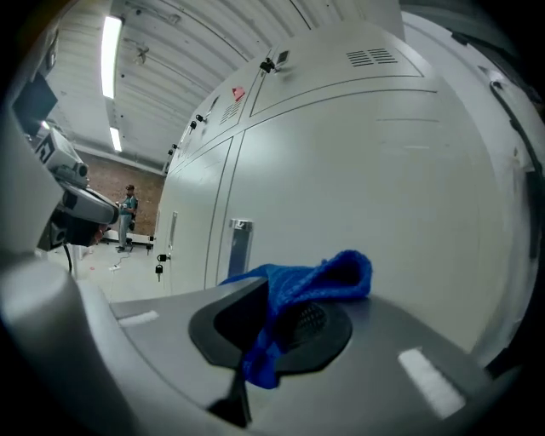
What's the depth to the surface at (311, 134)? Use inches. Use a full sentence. Measured from the camera, the surface at (311, 134) is 4.7 inches away.
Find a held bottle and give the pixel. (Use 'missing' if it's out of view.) missing
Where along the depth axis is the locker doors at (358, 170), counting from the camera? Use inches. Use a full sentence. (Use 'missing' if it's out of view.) As far as I can tell, the locker doors at (358, 170) are 3.5 inches from the camera.
